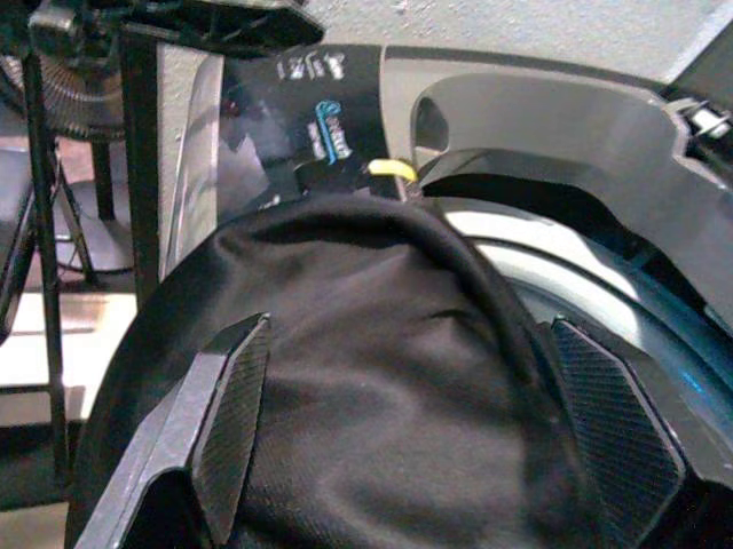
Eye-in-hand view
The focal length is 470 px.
the surface at (x=245, y=233) farther than the surface at (x=611, y=376) by (inches): 2.2
the garment at (x=402, y=378) depth (inches): 4.7
camera range to the surface at (x=403, y=355) (inches): 4.8
